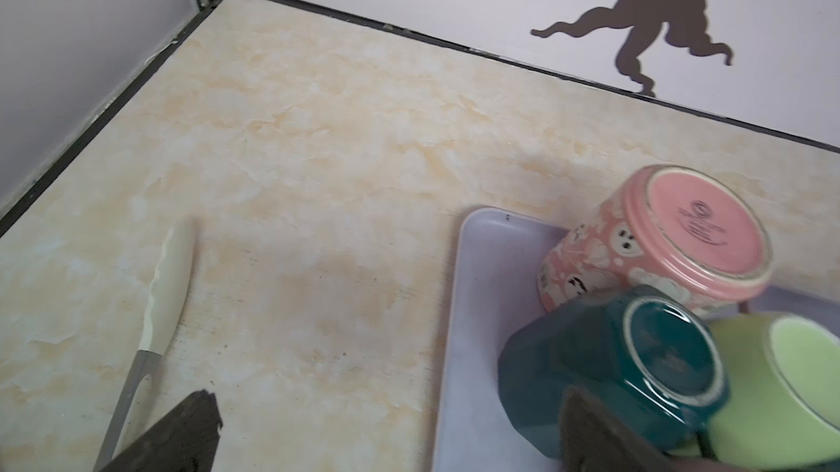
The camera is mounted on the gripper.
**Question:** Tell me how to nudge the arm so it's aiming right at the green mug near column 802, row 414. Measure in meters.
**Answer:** right: 0.206m, down: 0.076m

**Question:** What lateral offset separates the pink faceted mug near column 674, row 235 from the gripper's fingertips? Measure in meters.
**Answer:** right: 0.162m

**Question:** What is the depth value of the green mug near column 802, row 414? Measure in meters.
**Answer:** 0.175m

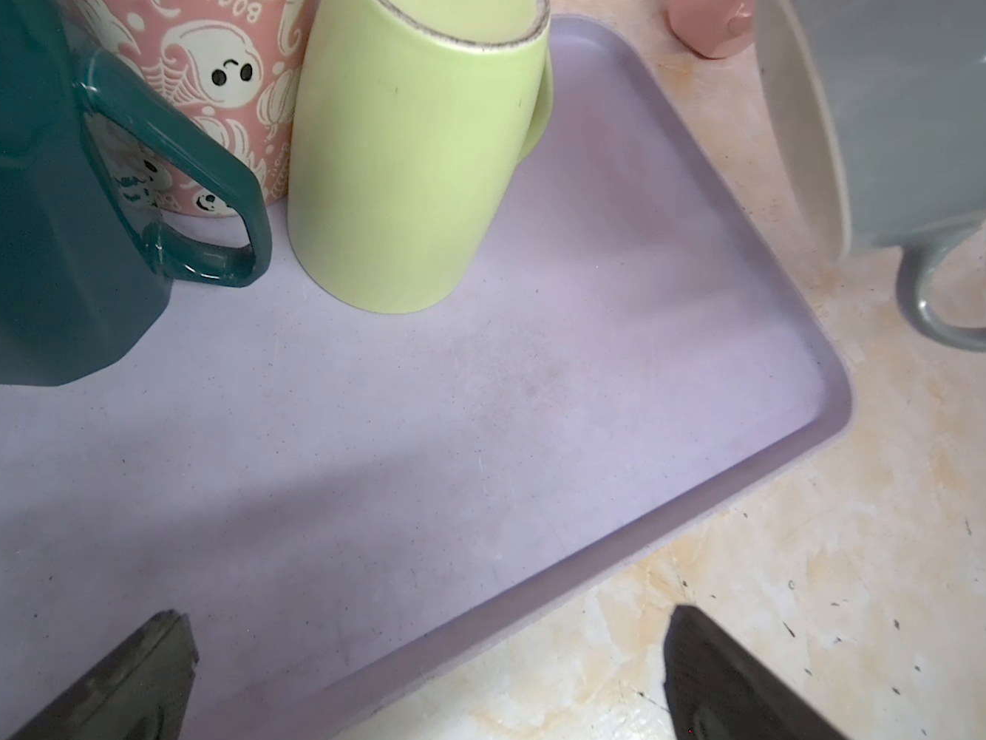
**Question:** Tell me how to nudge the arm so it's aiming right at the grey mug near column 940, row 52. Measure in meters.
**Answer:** right: 0.119m, up: 0.095m

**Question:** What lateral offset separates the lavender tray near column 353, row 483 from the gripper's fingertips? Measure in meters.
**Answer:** left: 0.024m

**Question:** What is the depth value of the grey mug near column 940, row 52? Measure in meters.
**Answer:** 0.113m

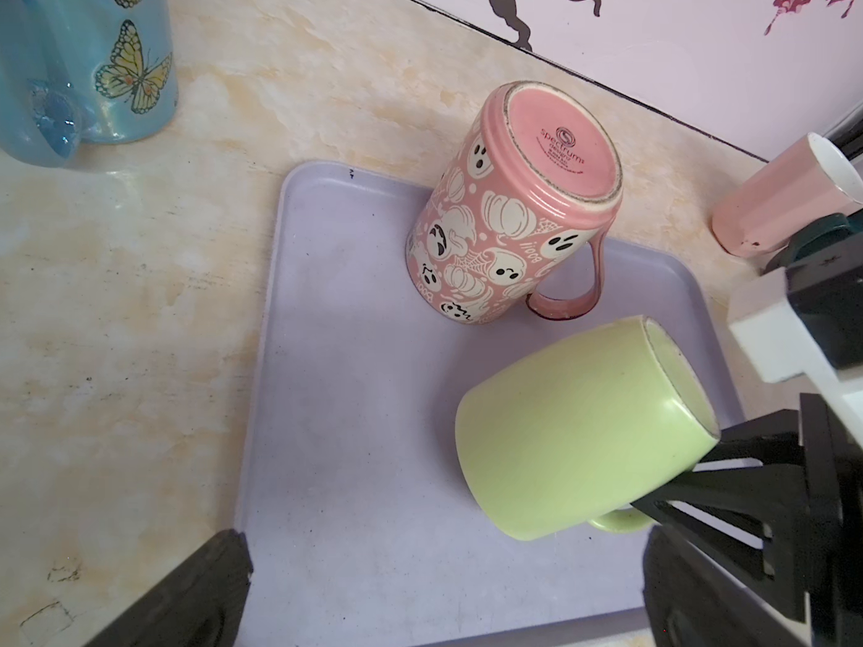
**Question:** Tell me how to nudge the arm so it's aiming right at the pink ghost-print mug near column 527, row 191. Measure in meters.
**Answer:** right: 0.040m, up: 0.051m

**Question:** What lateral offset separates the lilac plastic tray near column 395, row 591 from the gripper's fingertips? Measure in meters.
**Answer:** left: 0.022m

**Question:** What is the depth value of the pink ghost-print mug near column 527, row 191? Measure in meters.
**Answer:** 0.189m

